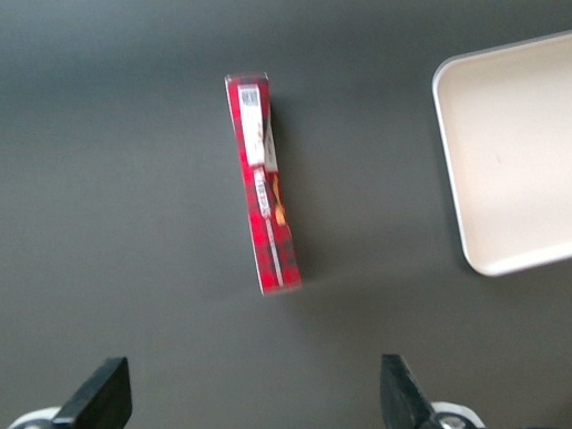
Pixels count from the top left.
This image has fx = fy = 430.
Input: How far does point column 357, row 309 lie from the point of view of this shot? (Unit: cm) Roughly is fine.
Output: 53 cm
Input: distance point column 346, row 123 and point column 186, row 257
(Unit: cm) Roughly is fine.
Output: 25 cm
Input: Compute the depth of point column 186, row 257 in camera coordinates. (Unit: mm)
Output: 520 mm
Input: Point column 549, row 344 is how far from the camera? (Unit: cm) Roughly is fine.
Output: 55 cm
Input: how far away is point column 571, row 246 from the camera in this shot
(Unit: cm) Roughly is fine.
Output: 54 cm
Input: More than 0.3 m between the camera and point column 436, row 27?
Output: Yes
